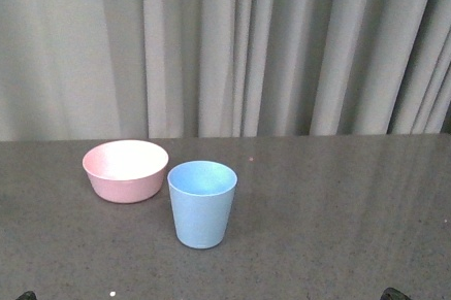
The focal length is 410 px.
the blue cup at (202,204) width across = 6.5 cm.
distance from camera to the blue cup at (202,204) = 43.2 cm.
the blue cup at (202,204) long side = 10.4 cm.
